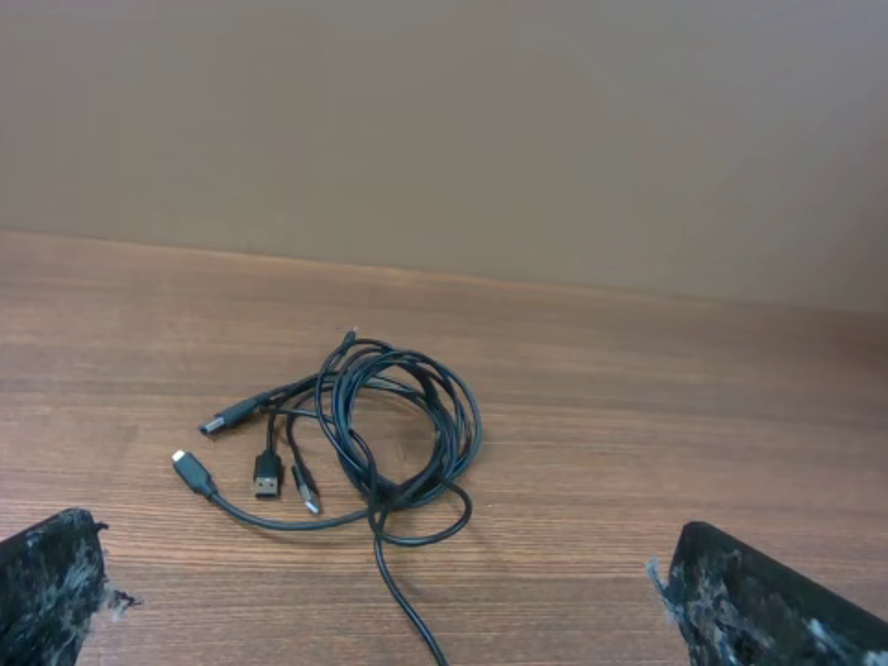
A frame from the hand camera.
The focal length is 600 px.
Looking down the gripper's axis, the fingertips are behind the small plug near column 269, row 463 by 205 mm.
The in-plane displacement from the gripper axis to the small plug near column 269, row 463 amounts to 72 mm left and 145 mm down.
